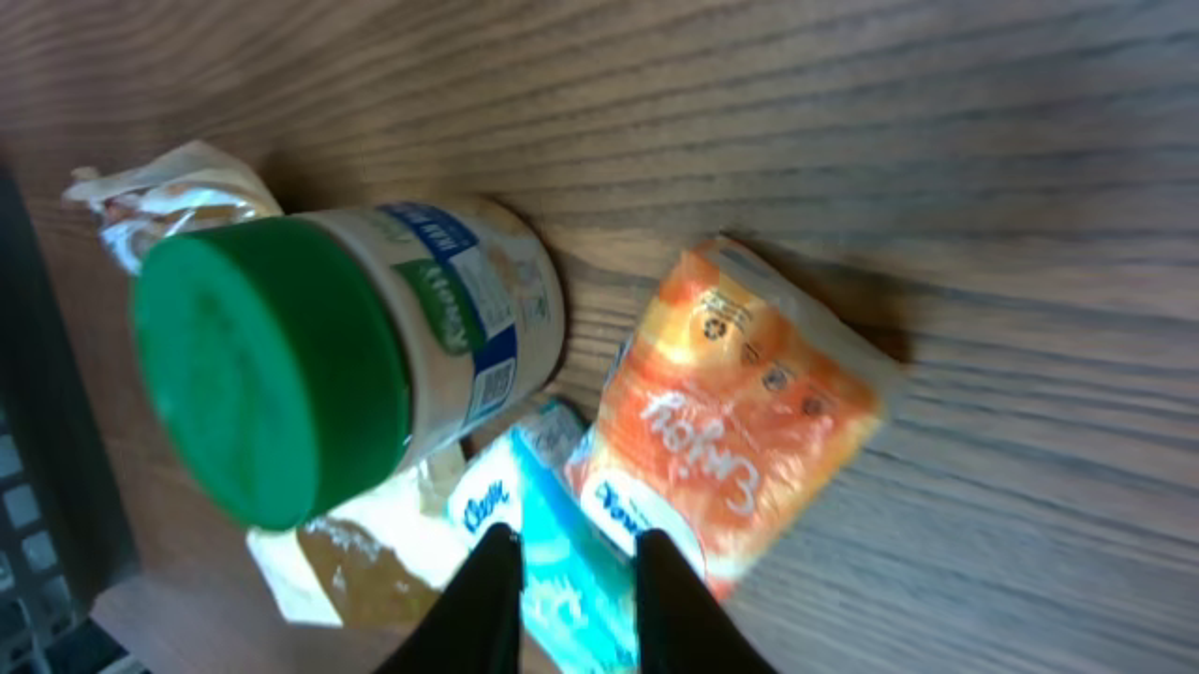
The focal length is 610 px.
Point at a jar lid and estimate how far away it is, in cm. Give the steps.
Location: (268, 339)
Opposite edges: (207, 231), (342, 501)
Size in the image = √((342 - 207)² + (501 - 231)²) = 302 px
True size ≈ 5.8 cm
Distance = focal length · true size / size in the image = 610 · 5.8 / 302 = 11.7 cm
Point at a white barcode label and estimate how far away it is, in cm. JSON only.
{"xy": [493, 380], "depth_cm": 14.9}
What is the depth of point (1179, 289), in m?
0.10
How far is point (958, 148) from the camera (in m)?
0.12
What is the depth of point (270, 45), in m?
0.22
